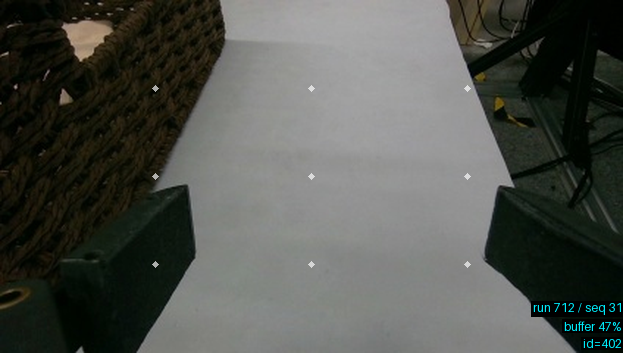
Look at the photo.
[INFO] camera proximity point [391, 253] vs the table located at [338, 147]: point [391, 253]
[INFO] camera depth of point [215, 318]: 138 millimeters
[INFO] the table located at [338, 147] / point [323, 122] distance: 25 millimeters
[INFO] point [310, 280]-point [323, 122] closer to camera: point [310, 280]
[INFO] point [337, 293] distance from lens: 144 millimeters
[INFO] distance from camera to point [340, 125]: 213 millimeters
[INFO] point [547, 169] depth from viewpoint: 1005 millimeters
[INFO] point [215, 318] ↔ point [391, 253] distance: 86 millimeters
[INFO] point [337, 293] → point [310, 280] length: 13 millimeters
